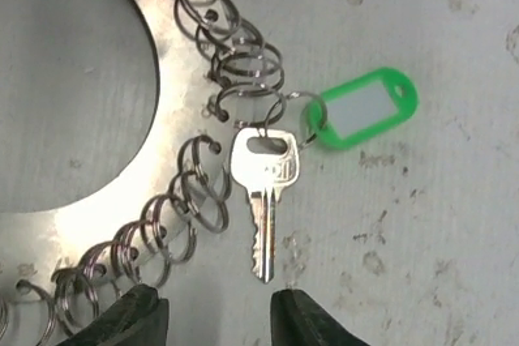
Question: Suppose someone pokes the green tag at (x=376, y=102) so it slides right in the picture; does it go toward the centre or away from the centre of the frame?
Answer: away from the centre

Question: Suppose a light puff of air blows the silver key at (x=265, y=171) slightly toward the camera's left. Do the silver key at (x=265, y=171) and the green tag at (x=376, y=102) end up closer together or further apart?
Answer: further apart

